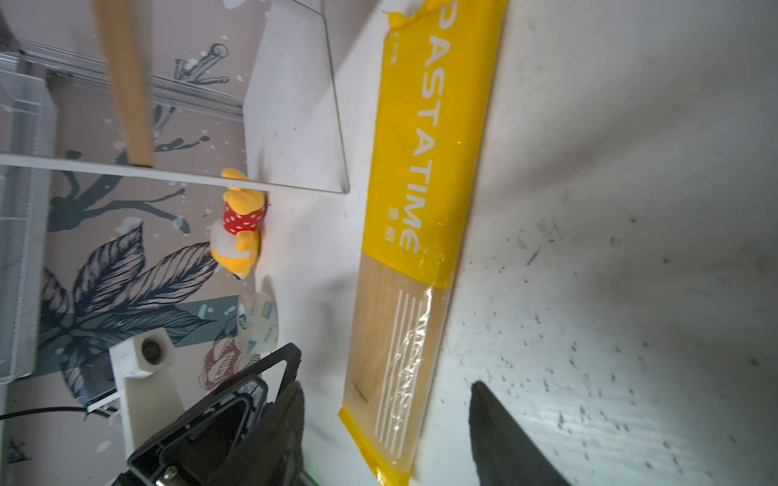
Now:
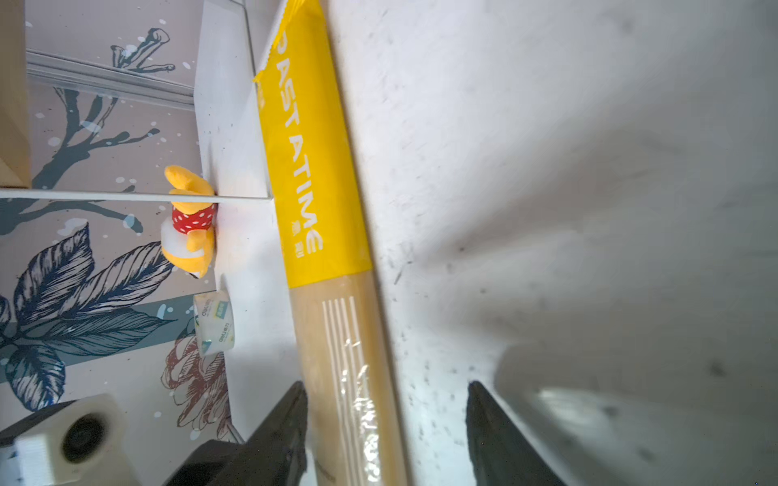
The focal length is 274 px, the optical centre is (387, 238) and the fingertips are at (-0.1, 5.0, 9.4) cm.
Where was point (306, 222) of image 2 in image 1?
[409, 205]
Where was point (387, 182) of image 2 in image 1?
[520, 162]
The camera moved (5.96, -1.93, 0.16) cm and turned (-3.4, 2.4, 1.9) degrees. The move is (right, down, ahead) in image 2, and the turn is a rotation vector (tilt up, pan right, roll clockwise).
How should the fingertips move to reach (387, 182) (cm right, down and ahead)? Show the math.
Same point in image 1: (520, 162)
Lens distortion: small
Corrected for the turn = (520, 162) rotated by (3.4, -2.4, -1.9) degrees = (506, 142)
Parallax in x = 506 − 387 = 119 px
Pixels from centre = 506 − 387 = 119 px
Depth = (focal length × move right − pixels from centre × move ahead) ÷ parallax = (274 × 5.96 − 119 × 0.16) ÷ 119 = (1633.04 − 19.04) ÷ 119 = 1614 ÷ 119 = 13.6 cm
Right of the camera ≈ 0.0 cm
Down from the camera ≈ -2.6 cm
Offset = (right, down, depth) − fingertips = (0.0, -2.6, 13.6) − (-0.1, 5.0, 9.4) = (0.1, -7.6, 4.2) cm
Would closing now pinch that exact spot? no
